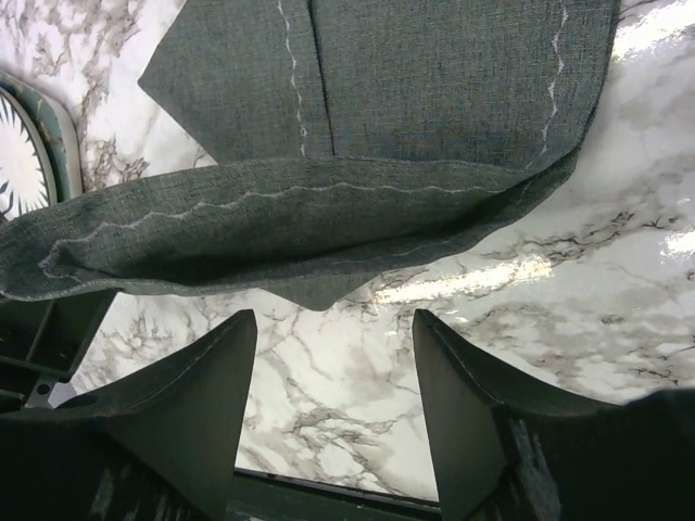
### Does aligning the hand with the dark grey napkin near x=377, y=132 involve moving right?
Yep

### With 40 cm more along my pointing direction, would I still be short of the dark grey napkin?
Nope

